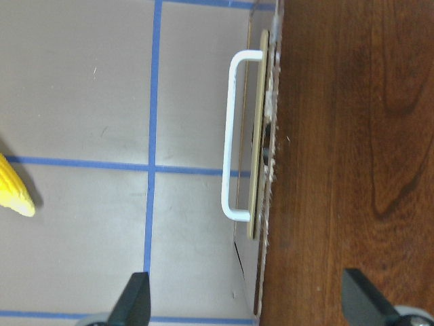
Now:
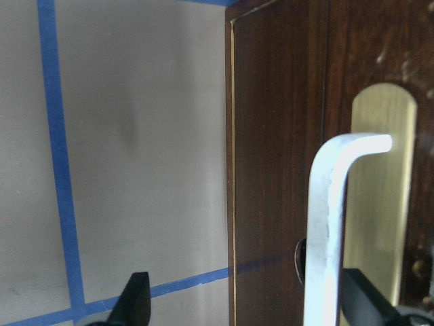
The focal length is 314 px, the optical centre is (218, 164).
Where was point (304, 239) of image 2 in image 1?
[254, 124]
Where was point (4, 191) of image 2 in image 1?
[128, 96]
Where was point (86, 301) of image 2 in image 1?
[155, 163]
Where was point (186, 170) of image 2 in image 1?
[218, 102]
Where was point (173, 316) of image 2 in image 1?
[201, 189]
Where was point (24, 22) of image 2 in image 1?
[147, 19]
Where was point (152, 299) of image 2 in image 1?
[190, 174]
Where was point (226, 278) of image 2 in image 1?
[236, 177]
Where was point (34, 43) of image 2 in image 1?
[150, 29]
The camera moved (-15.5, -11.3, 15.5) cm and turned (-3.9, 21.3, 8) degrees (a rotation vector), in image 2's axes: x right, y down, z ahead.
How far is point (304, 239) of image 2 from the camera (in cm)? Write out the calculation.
Same point in image 1: (254, 124)
Lens distortion: small
With the camera's turn undone = (254, 124) rotated by (3.9, -21.3, -8) degrees = (127, 104)
Shift in x = 127 − 304 = -177 px
Pixels from centre = 127 − 218 = -91 px
Depth = (focal length × move right − pixels from centre × move ahead) / shift = (314 × (-15.5) − (-91) × 15.5) / (-177) = (-4867 − (-1410.5)) / (-177) = -3456.5 / (-177) = 19.5 cm
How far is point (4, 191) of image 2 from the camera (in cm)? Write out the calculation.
Same point in image 1: (128, 96)
Lens distortion: small
With the camera's turn undone = (128, 96) rotated by (3.9, -21.3, -8) degrees = (-38, 82)
Shift in y = 82 − 191 = -109 px
Pixels from centre = 82 − 164 = -82 px
Depth = (focal length × move down − pixels from centre × move ahead) / shift = (314 × (-11.3) − (-82) × 15.5) / (-109) = (-3548.2 − (-1271)) / (-109) = -2277.2 / (-109) = 20.9 cm
